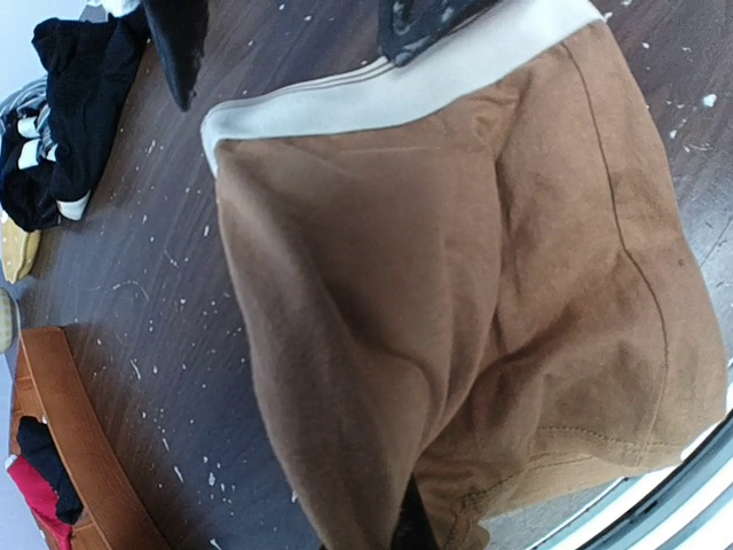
Is the spot at x=556, y=354 at less than 6.2 centimetres from the camera? Return JSON.
=> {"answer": false}
Let me know the depth of the spot at x=640, y=511. Answer in cm. Round it. Return JSON.
=> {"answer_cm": 12}
How far off is the spot at x=265, y=26 from whoever took this picture (cm)? Round it. Return JSON.
=> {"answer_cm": 18}
Which one is more distant from the lens: the spot at x=113, y=131 or the spot at x=439, y=353? Return JSON.
=> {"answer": "spot at x=113, y=131"}
Who's farther from the camera here, the spot at x=381, y=423 or the spot at x=611, y=489? Return JSON.
=> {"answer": "spot at x=611, y=489"}
Please give distance of the spot at x=113, y=131 from the spot at x=381, y=423. Answer in cm. Round it. Return JSON.
=> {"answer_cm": 30}
How far are the spot at x=640, y=511 and the spot at x=611, y=489 from each other (cm)? Round it. Return JSON.
=> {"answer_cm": 2}
